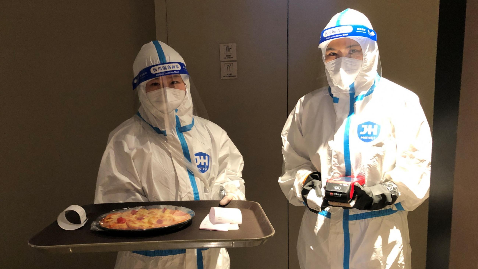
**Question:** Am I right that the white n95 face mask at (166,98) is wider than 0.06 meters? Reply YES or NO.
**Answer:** YES.

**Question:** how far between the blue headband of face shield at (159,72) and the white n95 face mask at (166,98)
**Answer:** Around 0.1 meters.

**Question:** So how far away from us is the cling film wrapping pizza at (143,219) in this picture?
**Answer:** The cling film wrapping pizza at (143,219) sits about 1.2 meters away.

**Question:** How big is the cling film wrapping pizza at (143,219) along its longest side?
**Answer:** 0.3 meters.

